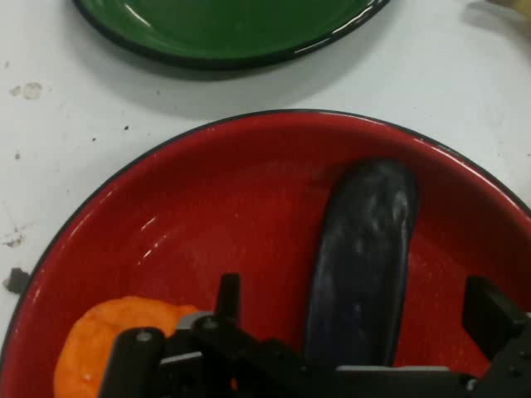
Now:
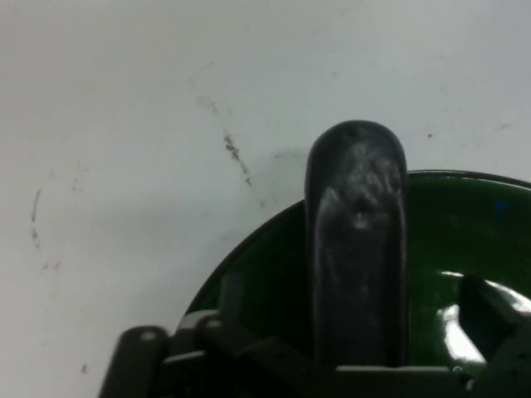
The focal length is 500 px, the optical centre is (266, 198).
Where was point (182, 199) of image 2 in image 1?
out of view
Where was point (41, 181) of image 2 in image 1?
out of view
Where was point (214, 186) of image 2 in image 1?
out of view
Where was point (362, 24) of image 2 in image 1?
out of view
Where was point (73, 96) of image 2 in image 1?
out of view
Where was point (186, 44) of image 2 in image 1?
out of view
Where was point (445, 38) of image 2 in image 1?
out of view
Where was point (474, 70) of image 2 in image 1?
out of view
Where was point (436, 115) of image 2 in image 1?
out of view
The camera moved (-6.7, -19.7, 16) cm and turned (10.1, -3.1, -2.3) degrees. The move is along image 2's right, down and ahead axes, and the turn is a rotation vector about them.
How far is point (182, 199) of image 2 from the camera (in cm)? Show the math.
In image 1: out of view, so can't triangulate
Depth by eye ≈ 27.6 cm
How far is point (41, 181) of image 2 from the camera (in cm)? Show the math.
In image 1: out of view, so can't triangulate
Depth by eye ≈ 29.6 cm
